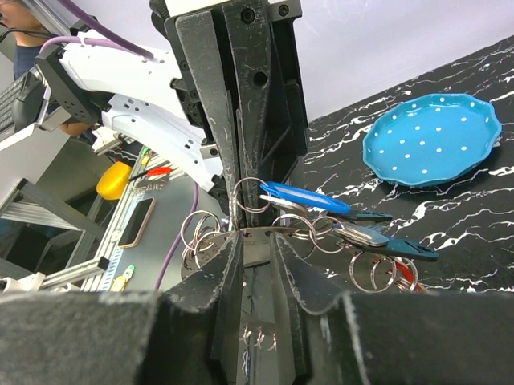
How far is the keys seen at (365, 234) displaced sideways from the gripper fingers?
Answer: It comes to 5.2 cm right.
